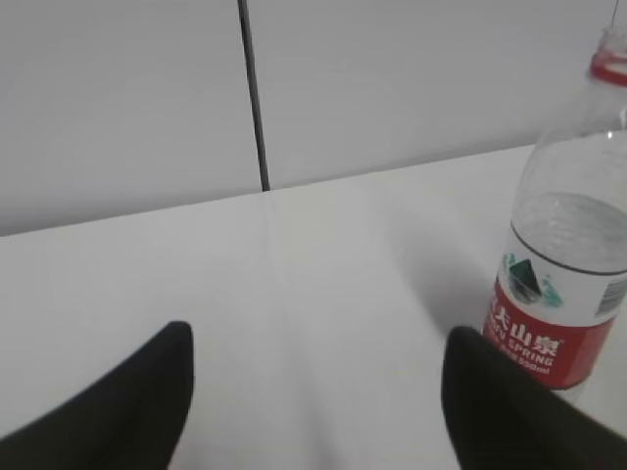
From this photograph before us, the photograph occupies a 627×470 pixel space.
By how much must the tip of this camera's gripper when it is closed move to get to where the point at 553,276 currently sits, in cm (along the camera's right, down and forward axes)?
(10.8, -0.5, 10.3)

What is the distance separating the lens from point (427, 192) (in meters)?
0.485

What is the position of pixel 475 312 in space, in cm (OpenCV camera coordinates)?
(11.7, 6.8, 34.9)

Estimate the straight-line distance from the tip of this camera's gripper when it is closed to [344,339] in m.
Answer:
0.220

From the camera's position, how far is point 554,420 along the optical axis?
79mm

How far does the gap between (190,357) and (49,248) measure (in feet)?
1.246

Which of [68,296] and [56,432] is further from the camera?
[68,296]

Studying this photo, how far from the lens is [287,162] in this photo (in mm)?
491

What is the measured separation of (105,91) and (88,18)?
0.194 feet

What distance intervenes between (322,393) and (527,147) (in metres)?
0.394

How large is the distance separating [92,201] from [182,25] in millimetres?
192

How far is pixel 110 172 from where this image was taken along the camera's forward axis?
0.458m

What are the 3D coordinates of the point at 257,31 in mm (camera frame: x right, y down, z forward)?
(-48, -158, 412)

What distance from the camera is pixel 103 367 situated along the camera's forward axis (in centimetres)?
32.2

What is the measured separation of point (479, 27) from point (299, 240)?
26.7 centimetres

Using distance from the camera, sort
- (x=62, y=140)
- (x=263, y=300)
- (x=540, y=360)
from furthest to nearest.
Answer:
(x=62, y=140) → (x=263, y=300) → (x=540, y=360)

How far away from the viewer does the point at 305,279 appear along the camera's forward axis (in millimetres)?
386

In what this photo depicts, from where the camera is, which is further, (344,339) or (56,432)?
(344,339)

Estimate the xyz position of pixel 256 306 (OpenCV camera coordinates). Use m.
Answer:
(-0.043, 0.067, 0.362)

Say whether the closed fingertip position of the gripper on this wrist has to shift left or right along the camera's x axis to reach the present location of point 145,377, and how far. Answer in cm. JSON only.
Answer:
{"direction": "left", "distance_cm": 3.3}

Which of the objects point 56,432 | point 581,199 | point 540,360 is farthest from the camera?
point 540,360

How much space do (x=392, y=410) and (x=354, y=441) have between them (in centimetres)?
3.0

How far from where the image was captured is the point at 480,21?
0.461 metres

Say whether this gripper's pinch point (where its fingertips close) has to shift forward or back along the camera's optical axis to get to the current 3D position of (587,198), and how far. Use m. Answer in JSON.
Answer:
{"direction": "forward", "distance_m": 0.088}

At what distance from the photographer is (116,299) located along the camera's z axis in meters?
0.377

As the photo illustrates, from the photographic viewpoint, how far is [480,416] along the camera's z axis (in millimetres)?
98

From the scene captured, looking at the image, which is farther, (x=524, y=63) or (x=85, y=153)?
(x=524, y=63)
